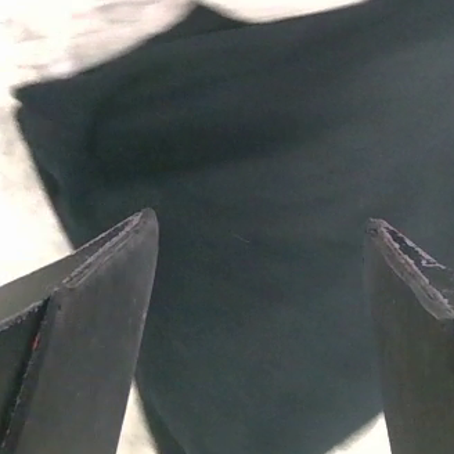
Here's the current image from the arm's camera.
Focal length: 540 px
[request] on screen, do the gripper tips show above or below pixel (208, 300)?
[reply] The gripper tips appear above pixel (208, 300) in the shot.
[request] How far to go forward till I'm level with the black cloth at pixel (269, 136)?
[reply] 7.9 cm more.
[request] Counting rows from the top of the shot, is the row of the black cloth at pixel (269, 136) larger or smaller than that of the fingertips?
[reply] The row number is smaller for the black cloth at pixel (269, 136).
